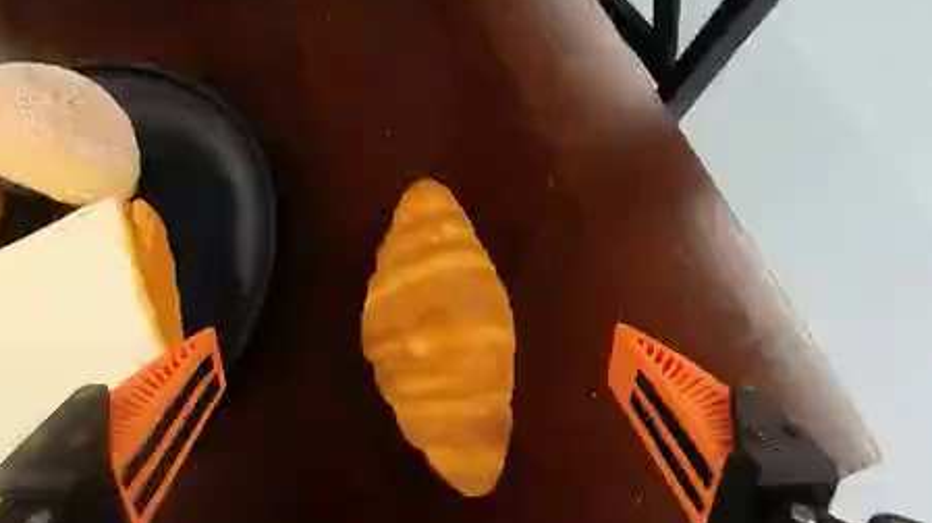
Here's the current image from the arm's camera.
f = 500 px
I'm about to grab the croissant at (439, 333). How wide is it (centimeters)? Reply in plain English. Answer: I'd say 7 cm.
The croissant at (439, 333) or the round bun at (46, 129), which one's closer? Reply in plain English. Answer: The croissant.
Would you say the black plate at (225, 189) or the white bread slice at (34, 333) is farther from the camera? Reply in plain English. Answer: The black plate is farther.
